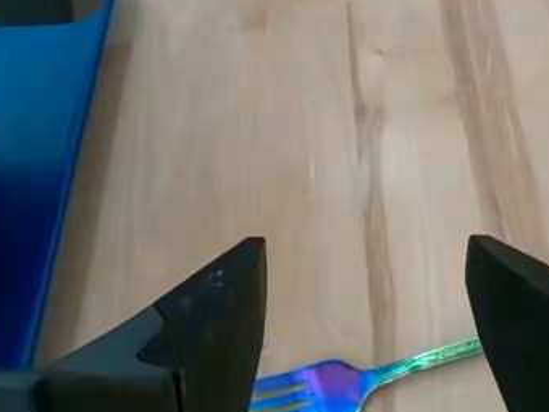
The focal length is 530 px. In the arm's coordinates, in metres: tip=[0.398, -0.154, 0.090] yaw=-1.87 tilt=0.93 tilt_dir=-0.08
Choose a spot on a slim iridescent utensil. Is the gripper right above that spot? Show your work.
Slim iridescent utensil: at (309, 399)
Where the gripper would land: (423, 363)
Offset right in the picture ≈ -0.043 m
Offset up in the picture ≈ -0.010 m
Picture right, in the arm's axes = (cos(yaw), sin(yaw)) = (cos(-1.87), sin(-1.87)) = (-0.295, -0.956)
Picture up, in the arm's axes = (-sin(yaw), cos(yaw)) = (0.956, -0.295)
Move = offset right × picture right + offset up × picture up = -0.043 × (-0.295, -0.956) + (-0.010) × (0.956, -0.295) = (0.003, 0.044) m
Goal = tip + move = (0.398, -0.154) + (0.003, 0.044) = (0.401, -0.110) m
Length of the move = √(0.003² + 0.044²) = 0.044 m
Lined up (within 0.02 m)? 0.044 ≥ 0.02, so no
